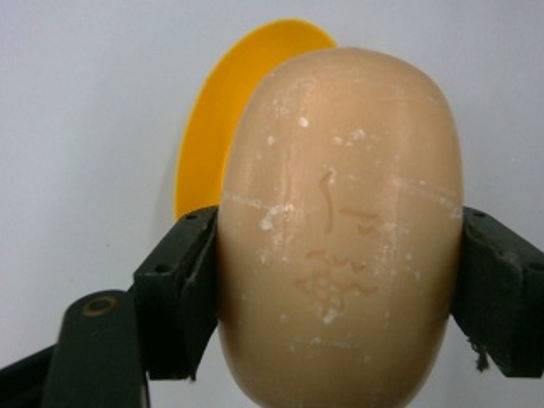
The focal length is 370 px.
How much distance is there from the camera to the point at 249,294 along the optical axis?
0.08 metres

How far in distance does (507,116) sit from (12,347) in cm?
31.1

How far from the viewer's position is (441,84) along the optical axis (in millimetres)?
207

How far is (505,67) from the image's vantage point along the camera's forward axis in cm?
20.2

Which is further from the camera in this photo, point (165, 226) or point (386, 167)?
point (165, 226)

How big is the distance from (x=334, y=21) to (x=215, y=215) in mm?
184

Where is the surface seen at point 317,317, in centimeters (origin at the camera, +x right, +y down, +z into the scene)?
(0.9, 2.3, 7.3)

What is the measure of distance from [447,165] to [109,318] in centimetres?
7.3

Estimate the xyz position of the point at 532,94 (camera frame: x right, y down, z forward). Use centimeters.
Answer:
(14.7, -6.2, 19.6)

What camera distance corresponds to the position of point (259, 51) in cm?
17.0

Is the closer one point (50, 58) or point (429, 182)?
point (429, 182)

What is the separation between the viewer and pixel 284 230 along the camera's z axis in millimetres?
74

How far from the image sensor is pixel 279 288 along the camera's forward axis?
7.5cm

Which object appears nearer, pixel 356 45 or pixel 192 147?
pixel 192 147

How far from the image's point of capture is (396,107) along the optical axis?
2.98 inches

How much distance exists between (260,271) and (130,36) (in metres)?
0.23

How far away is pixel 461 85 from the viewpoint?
204 mm

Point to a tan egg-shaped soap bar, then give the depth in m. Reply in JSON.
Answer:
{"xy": [340, 230], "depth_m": 0.072}
